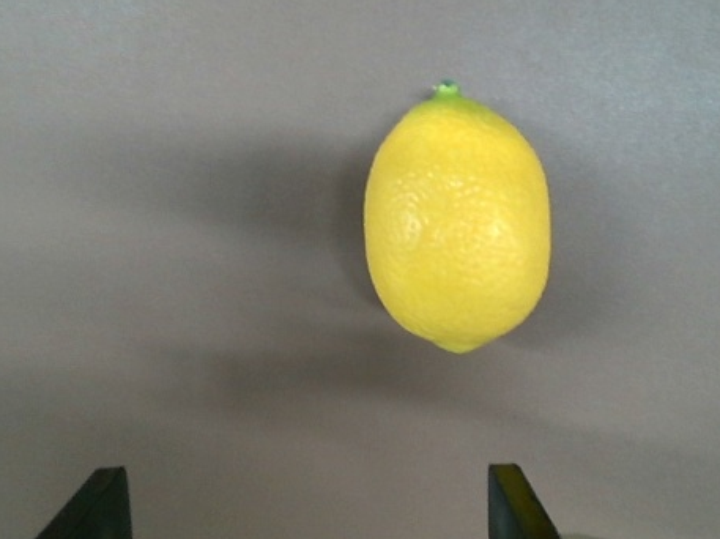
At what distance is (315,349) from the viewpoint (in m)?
0.26

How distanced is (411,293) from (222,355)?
0.11 m

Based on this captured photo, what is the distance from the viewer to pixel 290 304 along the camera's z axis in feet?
0.85

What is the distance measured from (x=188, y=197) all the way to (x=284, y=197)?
1.70 inches

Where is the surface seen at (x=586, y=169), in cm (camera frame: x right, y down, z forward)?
(8.4, -3.7, 22.5)

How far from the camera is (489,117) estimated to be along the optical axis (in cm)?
19.8

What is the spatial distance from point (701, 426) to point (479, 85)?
155 mm

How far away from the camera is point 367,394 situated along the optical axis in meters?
0.26

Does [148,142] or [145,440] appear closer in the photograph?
[148,142]

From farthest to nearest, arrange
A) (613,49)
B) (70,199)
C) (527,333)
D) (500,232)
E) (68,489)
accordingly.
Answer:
(68,489) → (70,199) → (527,333) → (613,49) → (500,232)

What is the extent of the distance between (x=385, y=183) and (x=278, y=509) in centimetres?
16.7

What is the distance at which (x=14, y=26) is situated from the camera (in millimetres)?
258

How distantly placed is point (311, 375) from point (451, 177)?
11.9 centimetres

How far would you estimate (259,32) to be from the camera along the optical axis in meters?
0.24

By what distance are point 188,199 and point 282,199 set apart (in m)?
0.04

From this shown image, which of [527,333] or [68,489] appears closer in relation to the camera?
[527,333]

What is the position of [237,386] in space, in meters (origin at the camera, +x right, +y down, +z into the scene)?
(-0.055, 0.052, 0.272)

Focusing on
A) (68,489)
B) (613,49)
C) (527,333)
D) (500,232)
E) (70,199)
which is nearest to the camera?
(500,232)

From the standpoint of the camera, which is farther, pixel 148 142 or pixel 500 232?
pixel 148 142

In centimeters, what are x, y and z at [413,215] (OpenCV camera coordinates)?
(1.6, -1.7, 18.8)

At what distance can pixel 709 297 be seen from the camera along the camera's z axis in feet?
0.74

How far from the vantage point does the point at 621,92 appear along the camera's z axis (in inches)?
8.57

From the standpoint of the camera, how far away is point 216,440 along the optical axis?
10.99 inches
